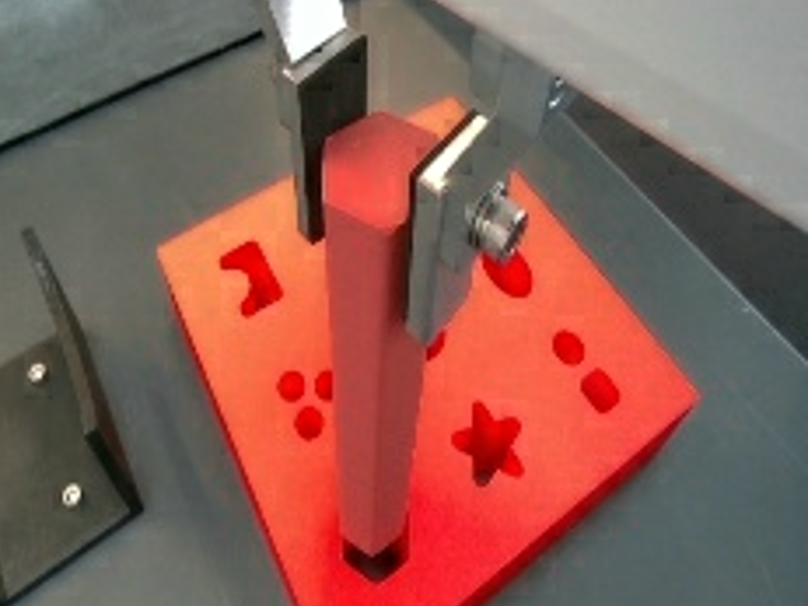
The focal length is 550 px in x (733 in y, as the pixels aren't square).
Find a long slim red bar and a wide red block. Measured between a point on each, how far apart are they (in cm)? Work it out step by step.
Long slim red bar: at (376, 366), depth ≈ 15.6 cm
Wide red block: at (543, 390), depth ≈ 29.4 cm
Offset across the image ≈ 9.8 cm
Depth offset = 29.4 − 15.6 = 13.8 cm
Straight-line distance = √(offset across the image² + depth offset²) = √(9.8² + 13.8²) = 16.9 cm
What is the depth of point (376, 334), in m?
0.148
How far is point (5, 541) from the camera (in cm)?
30.0
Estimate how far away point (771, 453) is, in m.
0.334
